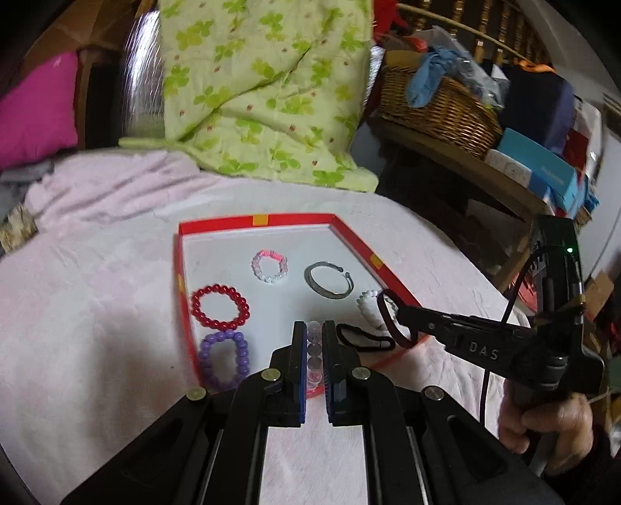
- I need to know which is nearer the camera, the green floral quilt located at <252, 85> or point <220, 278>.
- Point <220, 278>
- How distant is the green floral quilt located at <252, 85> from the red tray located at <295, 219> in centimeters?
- 60.2 cm
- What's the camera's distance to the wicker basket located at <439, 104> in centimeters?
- 51.8 cm
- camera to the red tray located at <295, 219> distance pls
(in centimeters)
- 39.1 cm
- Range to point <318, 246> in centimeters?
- 37.3 cm
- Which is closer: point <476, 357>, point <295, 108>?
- Point <476, 357>
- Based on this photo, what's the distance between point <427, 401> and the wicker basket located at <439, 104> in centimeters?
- 78.5 cm
